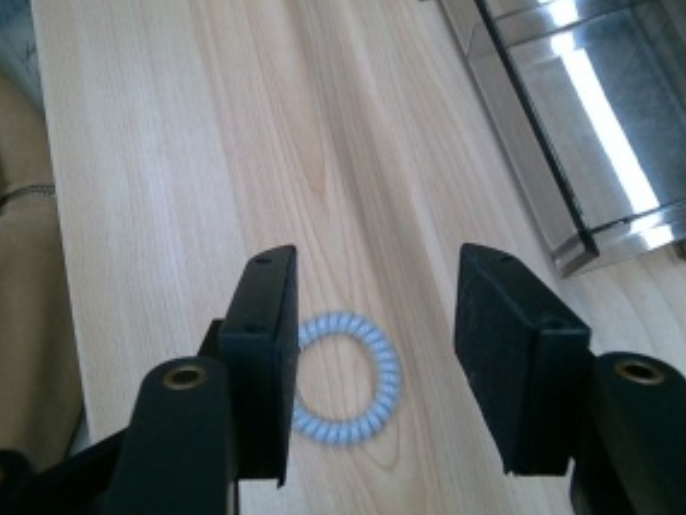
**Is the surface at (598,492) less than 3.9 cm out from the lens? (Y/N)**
N

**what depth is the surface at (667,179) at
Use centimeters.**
23.1 cm

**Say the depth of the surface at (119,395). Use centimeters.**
21.7 cm

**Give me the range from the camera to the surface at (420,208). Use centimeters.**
23.2 cm

